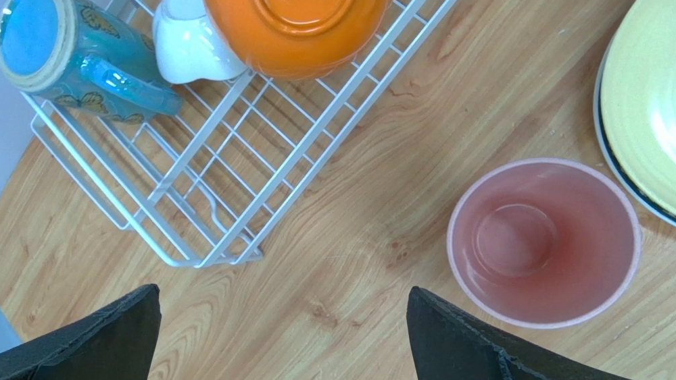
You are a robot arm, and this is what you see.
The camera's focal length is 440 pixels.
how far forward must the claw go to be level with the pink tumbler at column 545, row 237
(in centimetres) 13.6 centimetres
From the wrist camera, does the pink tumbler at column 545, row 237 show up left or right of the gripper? right
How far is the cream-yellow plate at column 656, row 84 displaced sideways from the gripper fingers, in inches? right by 9.7 inches
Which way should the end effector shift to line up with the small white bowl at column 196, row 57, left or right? left
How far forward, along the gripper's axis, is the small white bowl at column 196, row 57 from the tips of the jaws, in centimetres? 23.8 centimetres
